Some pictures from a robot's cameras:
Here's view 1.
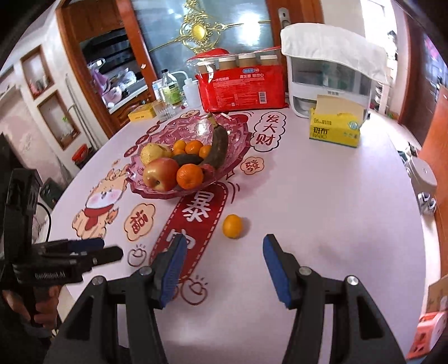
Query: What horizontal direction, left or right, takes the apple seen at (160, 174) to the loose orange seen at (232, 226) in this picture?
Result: right
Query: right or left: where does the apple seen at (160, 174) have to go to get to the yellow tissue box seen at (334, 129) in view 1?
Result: right
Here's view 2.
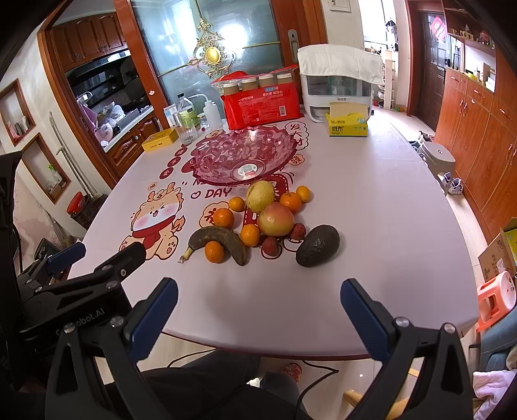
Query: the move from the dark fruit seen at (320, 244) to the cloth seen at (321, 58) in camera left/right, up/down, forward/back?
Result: right: 106 mm / up: 559 mm / forward: 146 mm
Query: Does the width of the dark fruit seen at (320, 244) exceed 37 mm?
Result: yes
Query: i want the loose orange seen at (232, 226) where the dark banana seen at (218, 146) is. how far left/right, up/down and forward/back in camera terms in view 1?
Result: left: 23 mm / up: 144 mm / forward: 88 mm
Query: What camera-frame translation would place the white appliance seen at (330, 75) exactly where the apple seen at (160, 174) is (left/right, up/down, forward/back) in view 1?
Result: left: 389 mm / down: 280 mm / back: 37 mm
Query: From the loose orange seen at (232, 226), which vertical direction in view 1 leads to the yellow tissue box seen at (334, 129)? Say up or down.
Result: up
